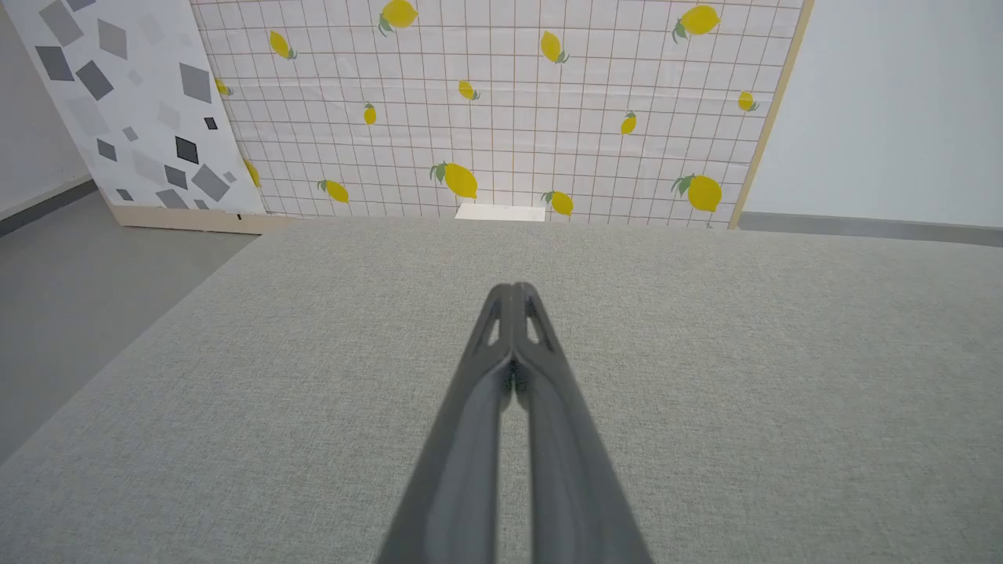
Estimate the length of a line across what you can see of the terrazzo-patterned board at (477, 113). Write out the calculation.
Real span: about 126.2 cm
Edges: (228, 113), (769, 113)
Apparent span = 769 - 228 = 541 px
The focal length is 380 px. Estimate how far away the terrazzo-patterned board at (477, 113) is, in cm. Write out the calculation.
Depth = focal length * real span / apparent span = 380 * 126.2 / 541 = 88.6 cm
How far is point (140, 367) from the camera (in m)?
0.287
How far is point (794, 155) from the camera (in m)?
1.021
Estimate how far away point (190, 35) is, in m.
0.836
